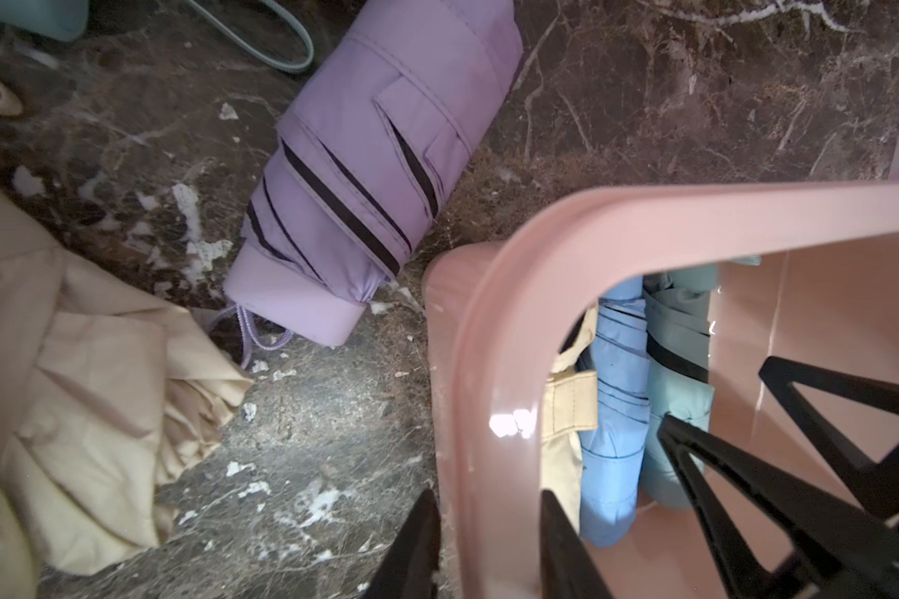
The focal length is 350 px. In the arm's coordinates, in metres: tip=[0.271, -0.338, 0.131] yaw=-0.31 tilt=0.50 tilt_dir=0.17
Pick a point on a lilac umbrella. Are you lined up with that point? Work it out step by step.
Lilac umbrella: at (366, 178)
Where the gripper would land: (487, 508)
Gap right in the image ≈ -0.015 m
Gap up in the image ≈ 0.086 m
Image right, in the arm's axes = (cos(yaw), sin(yaw)) = (cos(-0.31), sin(-0.31)) = (0.952, -0.305)
Image up, in the arm's axes = (-sin(yaw), cos(yaw)) = (0.305, 0.952)
Move = gap right * image right + gap up * image up = -0.015 * (0.952, -0.305) + 0.086 * (0.305, 0.952) = (0.012, 0.086) m
Goal = tip + move = (0.271, -0.338) + (0.012, 0.086) = (0.283, -0.252) m
Distance to move = sqrt(0.012^2 + 0.086^2) = 0.087 m
Lined up (within 0.02 m)? 0.087 >= 0.02, so no
